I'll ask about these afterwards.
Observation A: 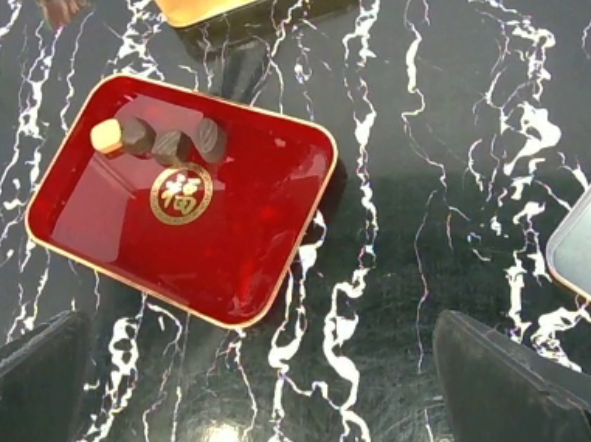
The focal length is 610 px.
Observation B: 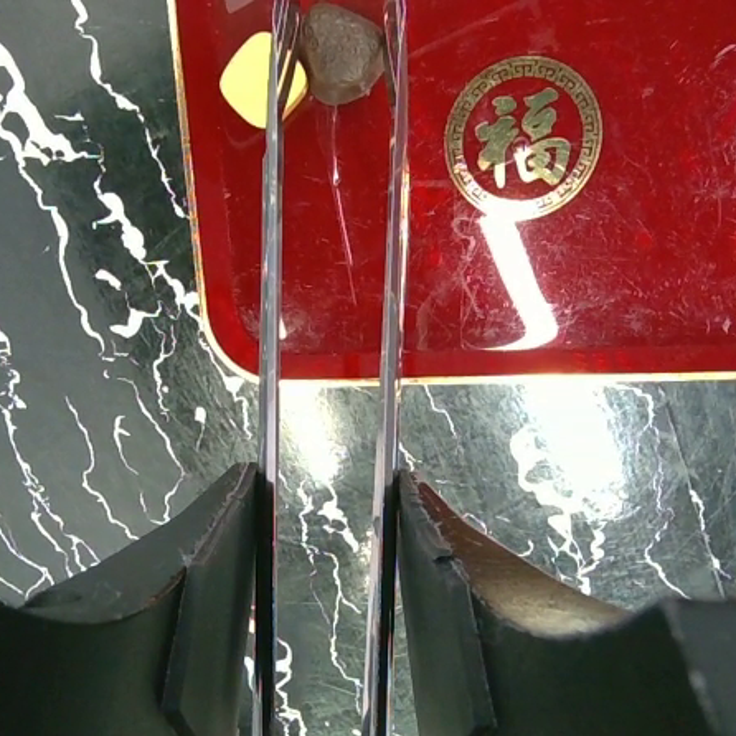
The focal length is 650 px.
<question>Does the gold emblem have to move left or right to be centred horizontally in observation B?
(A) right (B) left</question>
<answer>(B) left</answer>
